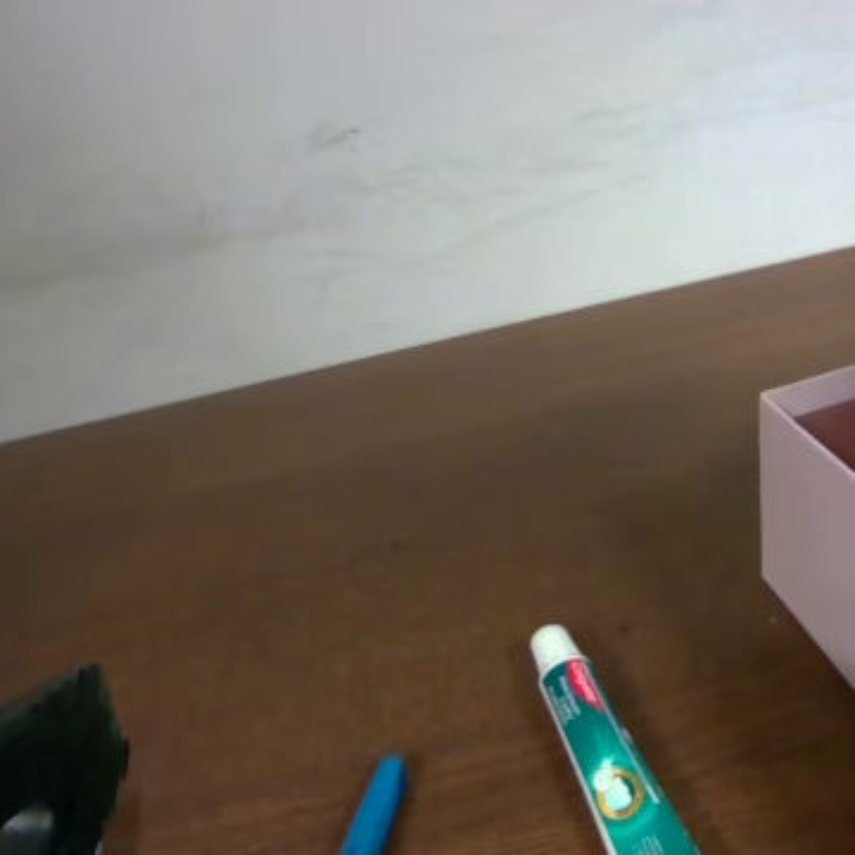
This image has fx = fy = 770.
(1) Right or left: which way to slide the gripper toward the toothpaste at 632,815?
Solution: Should be right.
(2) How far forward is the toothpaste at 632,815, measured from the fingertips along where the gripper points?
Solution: About 3.5 in, forward only.
